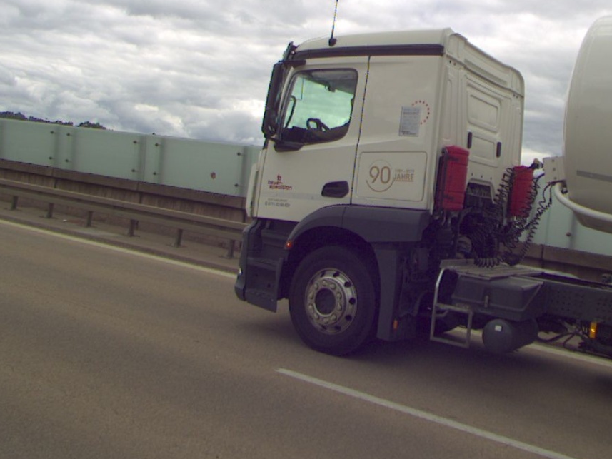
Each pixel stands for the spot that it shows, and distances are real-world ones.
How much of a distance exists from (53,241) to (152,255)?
171 centimetres

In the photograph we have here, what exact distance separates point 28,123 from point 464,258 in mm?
14597

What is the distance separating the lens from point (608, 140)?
5.53 metres

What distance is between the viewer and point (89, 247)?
1255 cm

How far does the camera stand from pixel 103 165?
16519 millimetres

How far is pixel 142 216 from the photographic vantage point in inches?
541

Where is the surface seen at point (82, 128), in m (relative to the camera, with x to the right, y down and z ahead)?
(-5.14, -2.28, 16.84)

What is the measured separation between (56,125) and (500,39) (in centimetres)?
1369

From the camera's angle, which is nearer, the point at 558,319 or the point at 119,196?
the point at 558,319

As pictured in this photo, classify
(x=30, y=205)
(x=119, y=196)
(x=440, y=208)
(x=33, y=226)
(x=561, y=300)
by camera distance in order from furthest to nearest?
(x=30, y=205)
(x=119, y=196)
(x=33, y=226)
(x=440, y=208)
(x=561, y=300)

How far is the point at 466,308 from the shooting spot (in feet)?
21.9

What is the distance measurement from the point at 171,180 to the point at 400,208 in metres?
9.71

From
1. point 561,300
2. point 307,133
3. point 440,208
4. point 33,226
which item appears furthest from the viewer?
point 33,226

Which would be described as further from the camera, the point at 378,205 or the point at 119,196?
the point at 119,196

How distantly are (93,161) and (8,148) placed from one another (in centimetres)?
345

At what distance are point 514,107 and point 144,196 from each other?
34.8 feet

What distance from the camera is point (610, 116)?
5597 mm

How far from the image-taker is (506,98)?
624cm

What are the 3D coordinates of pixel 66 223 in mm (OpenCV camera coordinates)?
(-5067, -154, 15591)

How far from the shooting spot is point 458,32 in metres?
6.02

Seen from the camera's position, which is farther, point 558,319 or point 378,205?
point 378,205

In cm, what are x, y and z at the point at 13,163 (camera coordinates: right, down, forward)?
(-727, -161, 1836)

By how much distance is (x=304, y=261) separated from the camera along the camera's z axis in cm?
699
